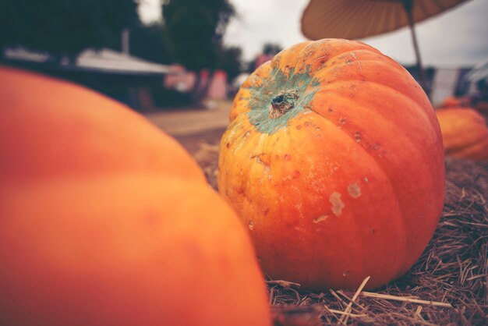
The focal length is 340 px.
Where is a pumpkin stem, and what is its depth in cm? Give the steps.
Position in the image: (283, 103)
Endpoints: (270, 116), (295, 90)
Span in the image = √((295 − 270)² + (116 − 90)²) = 36 px
True span ≈ 6.1 cm
Depth = focal length × true span / span in the image = 340 × 6.1 / 36 = 57.6 cm
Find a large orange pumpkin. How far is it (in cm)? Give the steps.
Position in the image: (333, 165)
Endpoints: (309, 44), (356, 285)
Span in the image = √((356 − 309)² + (285 − 44)²) = 246 px
True span ≈ 36.0 cm
Depth = focal length × true span / span in the image = 340 × 36.0 / 246 = 49.8 cm
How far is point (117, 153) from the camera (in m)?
0.31
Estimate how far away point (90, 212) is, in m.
0.28
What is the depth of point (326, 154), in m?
0.48
